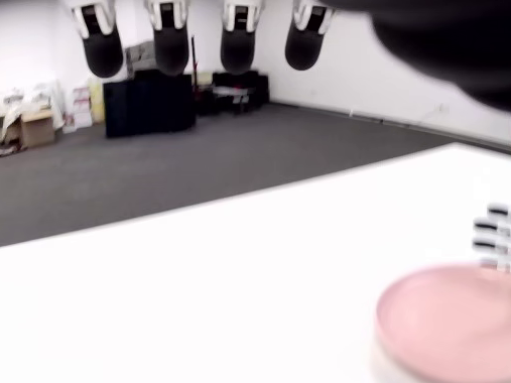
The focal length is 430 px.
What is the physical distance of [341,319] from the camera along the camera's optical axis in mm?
384

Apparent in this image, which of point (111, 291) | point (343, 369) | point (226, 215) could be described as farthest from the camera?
point (226, 215)

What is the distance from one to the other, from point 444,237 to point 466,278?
140mm

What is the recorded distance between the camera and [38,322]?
39.0 centimetres

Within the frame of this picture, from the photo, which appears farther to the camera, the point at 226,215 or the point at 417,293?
the point at 226,215

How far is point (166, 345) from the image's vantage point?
361 mm

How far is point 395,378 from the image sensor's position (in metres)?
0.29

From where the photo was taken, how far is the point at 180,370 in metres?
0.33

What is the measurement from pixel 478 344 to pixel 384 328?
9.1 cm

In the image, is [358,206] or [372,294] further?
[358,206]

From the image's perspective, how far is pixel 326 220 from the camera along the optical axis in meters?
0.62

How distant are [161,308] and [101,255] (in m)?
0.17

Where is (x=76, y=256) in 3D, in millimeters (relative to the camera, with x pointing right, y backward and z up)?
(-248, -544, -92)

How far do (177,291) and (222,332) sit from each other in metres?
0.10

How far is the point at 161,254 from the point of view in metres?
0.54

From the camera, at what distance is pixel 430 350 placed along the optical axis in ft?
1.01

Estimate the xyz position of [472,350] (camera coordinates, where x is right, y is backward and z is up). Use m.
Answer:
(0.187, -0.295, -0.134)
